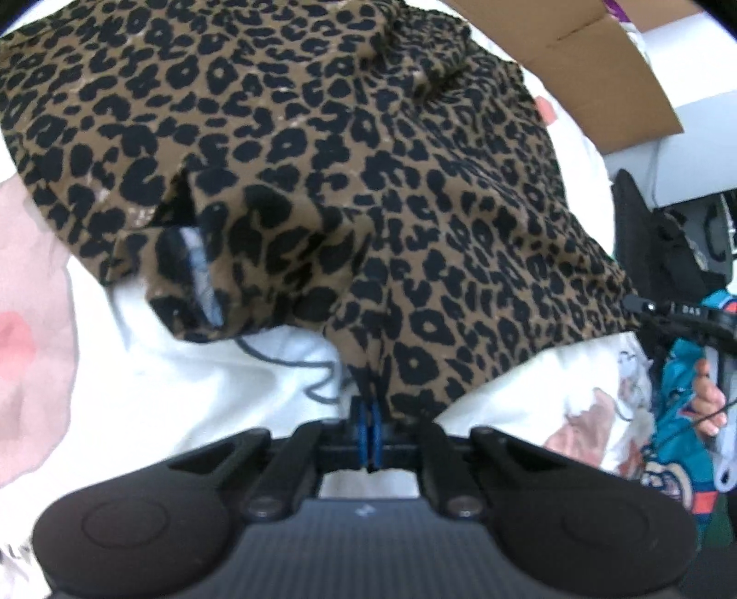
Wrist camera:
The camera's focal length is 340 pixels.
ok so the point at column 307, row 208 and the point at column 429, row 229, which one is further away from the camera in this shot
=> The point at column 429, row 229
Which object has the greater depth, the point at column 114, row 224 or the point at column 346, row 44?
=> The point at column 346, row 44
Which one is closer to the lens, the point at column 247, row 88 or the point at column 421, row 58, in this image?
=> The point at column 247, row 88
